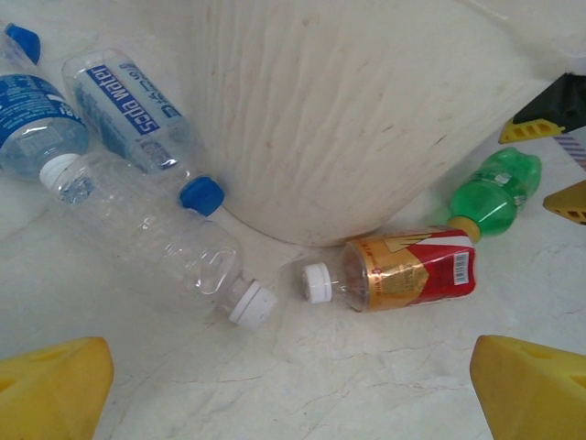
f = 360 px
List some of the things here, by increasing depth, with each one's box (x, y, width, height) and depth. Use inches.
- large white container: [192, 0, 373, 246]; 7.6 in
- clear plastic bottle: [39, 148, 238, 180]; 9.0 in
- clear plastic bottle: [0, 33, 88, 147]; 9.4 in
- orange red labeled bottle: [303, 226, 172, 86]; 10.5 in
- clear plastic bottle: [62, 49, 162, 166]; 10.6 in
- green plastic bottle: [448, 147, 94, 95]; 13.3 in

